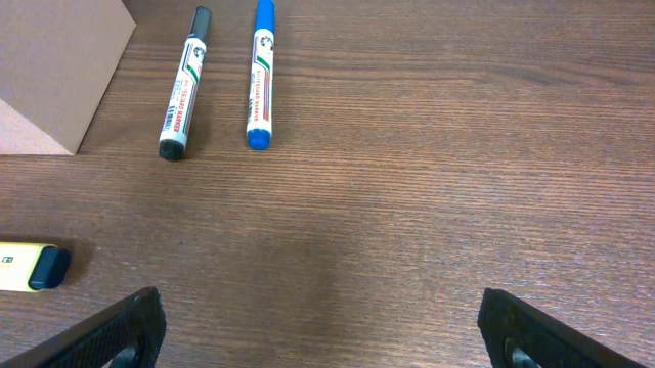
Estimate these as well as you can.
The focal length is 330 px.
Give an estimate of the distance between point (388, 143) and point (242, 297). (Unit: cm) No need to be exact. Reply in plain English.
It comes to 13cm.
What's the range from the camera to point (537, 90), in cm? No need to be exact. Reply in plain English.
Around 23cm.
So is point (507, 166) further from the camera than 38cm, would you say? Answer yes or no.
No.
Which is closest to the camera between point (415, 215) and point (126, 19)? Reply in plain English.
It's point (415, 215).
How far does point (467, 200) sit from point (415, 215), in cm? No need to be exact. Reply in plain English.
roughly 3cm
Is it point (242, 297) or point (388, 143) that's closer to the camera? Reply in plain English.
It looks like point (242, 297) is nearer.
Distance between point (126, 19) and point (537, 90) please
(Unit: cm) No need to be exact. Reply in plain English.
About 32cm apart.
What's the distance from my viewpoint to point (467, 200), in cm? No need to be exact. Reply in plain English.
It's roughly 19cm from the lens.
